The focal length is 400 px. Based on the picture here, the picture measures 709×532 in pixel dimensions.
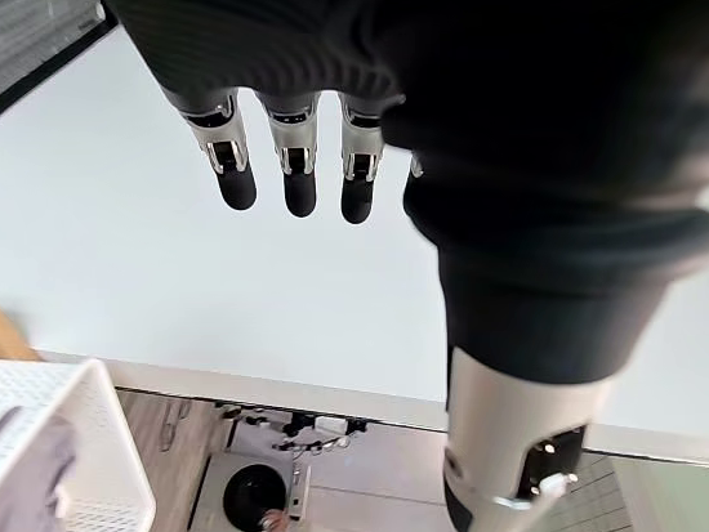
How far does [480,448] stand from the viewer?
0.07m

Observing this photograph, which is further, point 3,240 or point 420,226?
point 3,240

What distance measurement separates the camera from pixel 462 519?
0.09 metres

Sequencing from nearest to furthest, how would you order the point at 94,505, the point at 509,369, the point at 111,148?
the point at 509,369 < the point at 94,505 < the point at 111,148

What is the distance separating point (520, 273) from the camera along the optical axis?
56 millimetres

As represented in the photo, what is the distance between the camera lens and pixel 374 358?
1.563 ft

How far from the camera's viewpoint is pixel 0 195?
0.58 meters

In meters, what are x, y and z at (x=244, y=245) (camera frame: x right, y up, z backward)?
(-0.158, 0.030, -0.576)

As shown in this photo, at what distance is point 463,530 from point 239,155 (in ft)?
0.48

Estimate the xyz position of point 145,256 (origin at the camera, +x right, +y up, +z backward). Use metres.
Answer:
(-0.283, 0.012, -0.542)

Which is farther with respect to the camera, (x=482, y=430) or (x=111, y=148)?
(x=111, y=148)

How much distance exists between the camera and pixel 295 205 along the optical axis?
7.51 inches

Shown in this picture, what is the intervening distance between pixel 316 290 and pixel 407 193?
0.47 metres

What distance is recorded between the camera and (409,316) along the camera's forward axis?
1.719 feet

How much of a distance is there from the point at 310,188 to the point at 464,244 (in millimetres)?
129

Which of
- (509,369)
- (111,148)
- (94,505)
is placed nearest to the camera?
(509,369)

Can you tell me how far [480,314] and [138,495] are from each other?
0.57 meters

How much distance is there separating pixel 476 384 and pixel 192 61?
0.257 feet

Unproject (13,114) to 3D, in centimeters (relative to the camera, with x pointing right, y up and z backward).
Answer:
(-58.6, 26.1, -69.7)

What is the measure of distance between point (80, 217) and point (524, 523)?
25.96 inches

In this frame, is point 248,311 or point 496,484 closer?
point 496,484

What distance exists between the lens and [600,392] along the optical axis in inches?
2.67

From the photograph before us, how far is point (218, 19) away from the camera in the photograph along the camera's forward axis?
65mm
